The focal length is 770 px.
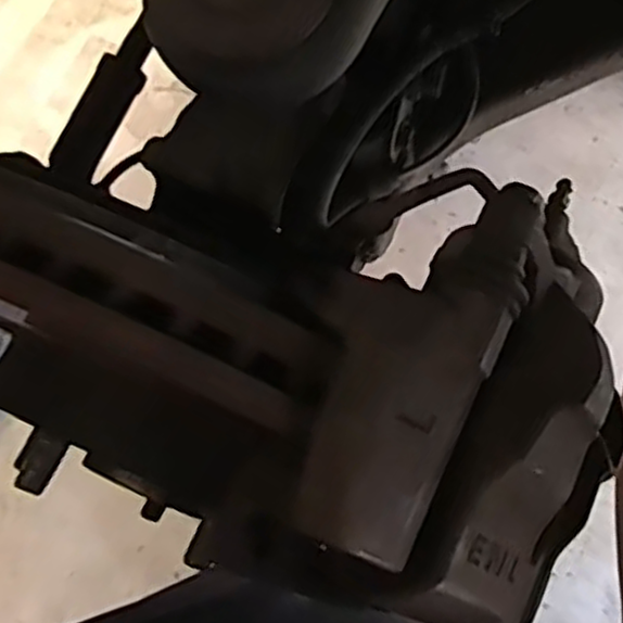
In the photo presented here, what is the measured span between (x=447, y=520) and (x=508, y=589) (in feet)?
0.142

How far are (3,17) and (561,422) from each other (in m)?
2.272

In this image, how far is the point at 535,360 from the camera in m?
0.237

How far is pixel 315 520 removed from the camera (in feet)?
0.673

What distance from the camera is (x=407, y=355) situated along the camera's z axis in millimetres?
212

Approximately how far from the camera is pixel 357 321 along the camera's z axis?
220 mm

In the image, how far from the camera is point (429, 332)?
213mm

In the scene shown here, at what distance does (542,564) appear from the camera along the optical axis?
276mm

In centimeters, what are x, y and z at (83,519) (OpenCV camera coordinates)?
(-45.6, 42.6, 168.1)

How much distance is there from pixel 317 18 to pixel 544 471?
155 millimetres

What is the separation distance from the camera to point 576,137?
5.523 ft

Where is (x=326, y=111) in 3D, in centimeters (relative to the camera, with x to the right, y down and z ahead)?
(0.6, -7.3, 28.5)

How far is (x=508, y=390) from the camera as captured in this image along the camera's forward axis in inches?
9.06

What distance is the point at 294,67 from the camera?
0.244m

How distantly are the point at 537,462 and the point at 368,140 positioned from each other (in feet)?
0.738

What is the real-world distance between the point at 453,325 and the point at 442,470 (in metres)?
0.042

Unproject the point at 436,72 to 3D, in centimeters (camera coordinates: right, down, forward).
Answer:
(6.6, -12.3, 39.3)

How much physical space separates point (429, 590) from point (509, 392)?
6.2 cm
